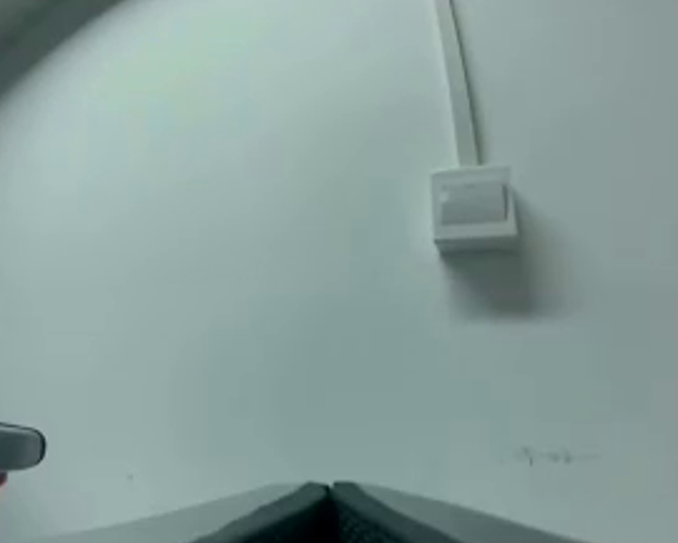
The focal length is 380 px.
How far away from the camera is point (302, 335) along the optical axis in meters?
0.469

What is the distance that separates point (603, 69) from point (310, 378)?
56.4 cm

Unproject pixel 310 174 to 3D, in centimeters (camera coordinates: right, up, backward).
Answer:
(-4.0, 13.6, -52.5)

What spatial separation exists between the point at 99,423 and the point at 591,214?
79.4 centimetres

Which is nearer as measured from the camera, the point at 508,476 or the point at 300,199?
the point at 508,476

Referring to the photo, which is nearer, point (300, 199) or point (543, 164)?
point (543, 164)

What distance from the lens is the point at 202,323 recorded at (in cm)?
52.7

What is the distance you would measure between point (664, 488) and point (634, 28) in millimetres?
597

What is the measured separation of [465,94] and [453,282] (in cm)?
25.8

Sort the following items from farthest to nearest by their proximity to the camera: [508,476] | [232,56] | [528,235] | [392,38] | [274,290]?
[232,56]
[392,38]
[274,290]
[528,235]
[508,476]

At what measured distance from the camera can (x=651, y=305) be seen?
1.127 ft

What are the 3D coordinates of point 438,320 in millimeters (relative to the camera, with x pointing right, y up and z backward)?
(112, -55, -419)

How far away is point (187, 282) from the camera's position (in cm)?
55.4

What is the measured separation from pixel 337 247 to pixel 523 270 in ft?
0.738

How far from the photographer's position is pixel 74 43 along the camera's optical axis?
98.2cm

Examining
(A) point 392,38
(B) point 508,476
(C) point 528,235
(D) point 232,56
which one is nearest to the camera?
(B) point 508,476

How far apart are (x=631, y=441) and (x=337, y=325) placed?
13.96 inches

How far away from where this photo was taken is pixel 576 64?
0.436m

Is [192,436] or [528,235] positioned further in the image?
[192,436]

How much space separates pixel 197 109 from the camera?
2.123 feet

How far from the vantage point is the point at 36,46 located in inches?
45.34

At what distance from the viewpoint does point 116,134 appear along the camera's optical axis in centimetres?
72.6

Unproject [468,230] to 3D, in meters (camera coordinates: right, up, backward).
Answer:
(0.136, 0.044, -0.387)
